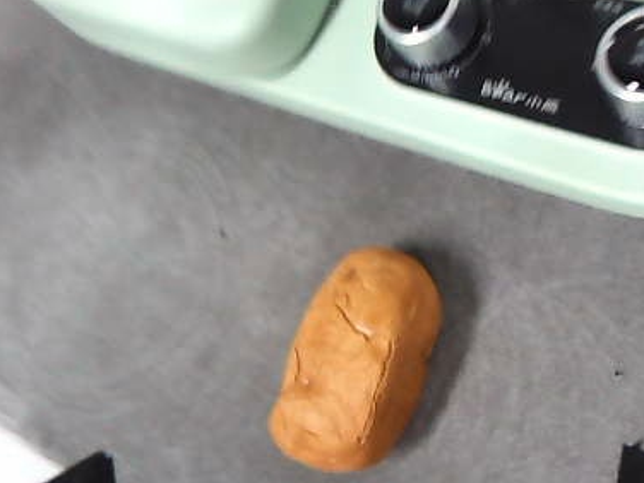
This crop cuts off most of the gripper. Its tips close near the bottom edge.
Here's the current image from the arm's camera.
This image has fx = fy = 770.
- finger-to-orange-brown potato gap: 7 inches
